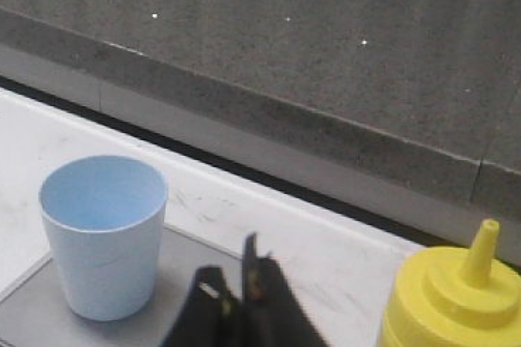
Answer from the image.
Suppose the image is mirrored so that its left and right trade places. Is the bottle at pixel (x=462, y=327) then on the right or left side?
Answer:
left
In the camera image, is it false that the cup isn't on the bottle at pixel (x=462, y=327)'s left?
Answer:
yes
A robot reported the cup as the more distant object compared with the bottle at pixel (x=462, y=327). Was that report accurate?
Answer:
yes
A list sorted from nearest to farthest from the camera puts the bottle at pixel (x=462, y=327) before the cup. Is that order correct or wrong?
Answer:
correct
